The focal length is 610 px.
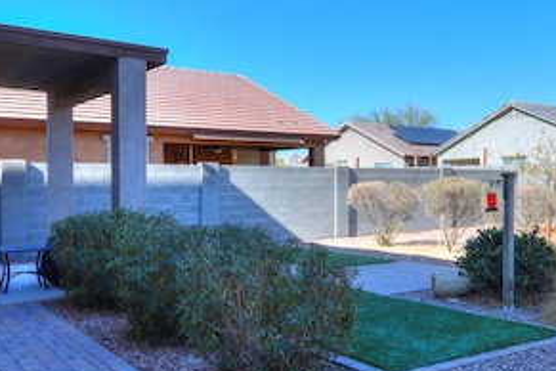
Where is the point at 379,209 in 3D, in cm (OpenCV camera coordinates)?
(256, 60, 1487)

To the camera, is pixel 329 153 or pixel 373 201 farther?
pixel 329 153

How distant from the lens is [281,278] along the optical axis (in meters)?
4.74

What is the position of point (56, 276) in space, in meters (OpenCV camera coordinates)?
(-2.94, 1.26, 8.97)

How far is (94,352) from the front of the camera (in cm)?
595

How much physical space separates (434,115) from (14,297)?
46.6 m

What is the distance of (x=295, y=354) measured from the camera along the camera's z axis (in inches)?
184

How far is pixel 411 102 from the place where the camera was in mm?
51535

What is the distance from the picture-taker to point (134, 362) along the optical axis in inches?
221

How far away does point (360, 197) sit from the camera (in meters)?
15.1

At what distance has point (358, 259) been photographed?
39.6 ft

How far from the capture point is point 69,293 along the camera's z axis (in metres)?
7.91

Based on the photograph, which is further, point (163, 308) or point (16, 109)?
point (16, 109)

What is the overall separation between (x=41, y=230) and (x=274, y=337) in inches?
337

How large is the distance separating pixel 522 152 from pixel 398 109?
2583cm

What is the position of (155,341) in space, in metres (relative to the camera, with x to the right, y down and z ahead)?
(-1.14, 1.52, 6.16)

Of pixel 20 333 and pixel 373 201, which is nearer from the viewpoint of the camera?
pixel 20 333

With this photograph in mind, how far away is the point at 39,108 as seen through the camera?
53.3 ft

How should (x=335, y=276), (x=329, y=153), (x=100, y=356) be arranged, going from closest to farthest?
(x=335, y=276) → (x=100, y=356) → (x=329, y=153)

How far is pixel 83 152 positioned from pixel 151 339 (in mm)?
11537

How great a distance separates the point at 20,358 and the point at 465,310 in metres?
4.79

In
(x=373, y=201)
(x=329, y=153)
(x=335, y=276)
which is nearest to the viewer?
(x=335, y=276)

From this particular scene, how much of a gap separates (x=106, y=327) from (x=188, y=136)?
1178 cm
